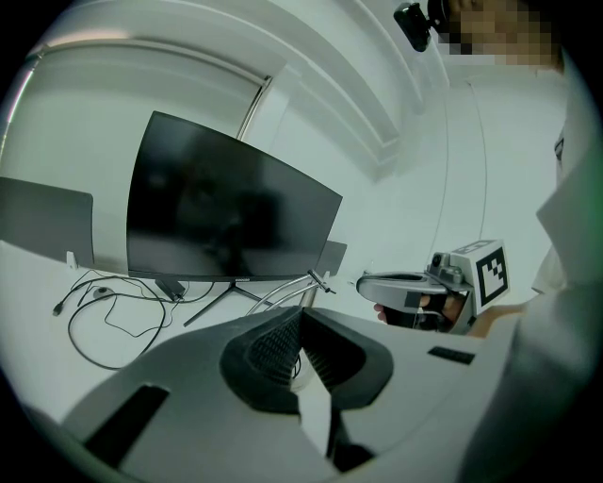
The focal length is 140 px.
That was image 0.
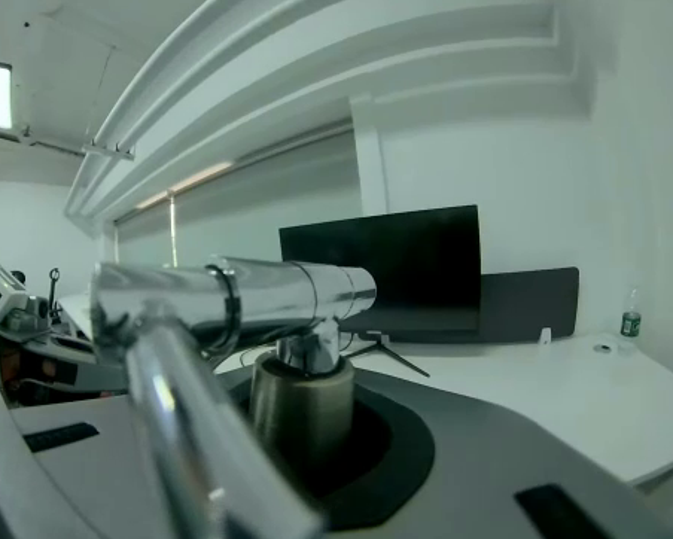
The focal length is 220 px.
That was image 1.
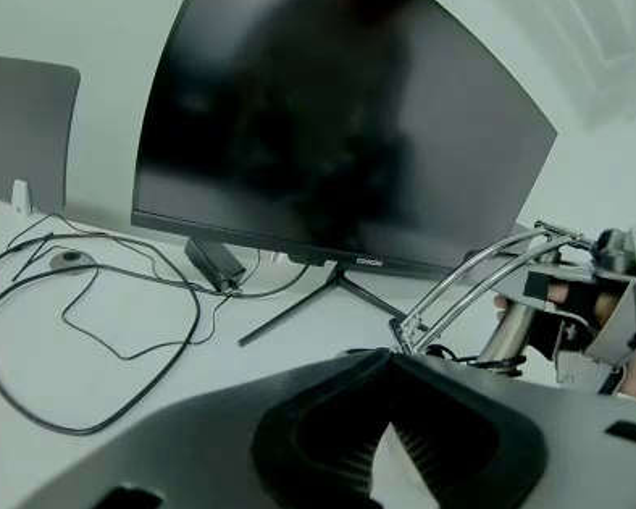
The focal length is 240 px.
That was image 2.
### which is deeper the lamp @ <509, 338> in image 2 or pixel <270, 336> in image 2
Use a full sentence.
Comparing how far the lamp @ <509, 338> in image 2 and pixel <270, 336> in image 2 are from the camera, the farther is pixel <270, 336> in image 2.

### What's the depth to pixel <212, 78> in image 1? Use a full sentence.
The camera is separated from pixel <212, 78> in image 1 by 92.4 cm.

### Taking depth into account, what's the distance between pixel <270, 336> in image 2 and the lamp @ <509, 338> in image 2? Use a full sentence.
From pixel <270, 336> in image 2 to the lamp @ <509, 338> in image 2 it is 26.7 cm.

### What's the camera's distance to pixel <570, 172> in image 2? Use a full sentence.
Pixel <570, 172> in image 2 is at a depth of 60.7 cm.

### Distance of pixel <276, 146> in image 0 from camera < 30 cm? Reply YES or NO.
NO

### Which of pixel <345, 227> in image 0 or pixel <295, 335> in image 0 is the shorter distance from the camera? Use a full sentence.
Checking pixel <345, 227> in image 0 against pixel <295, 335> in image 0, the one with less depth is pixel <295, 335> in image 0.

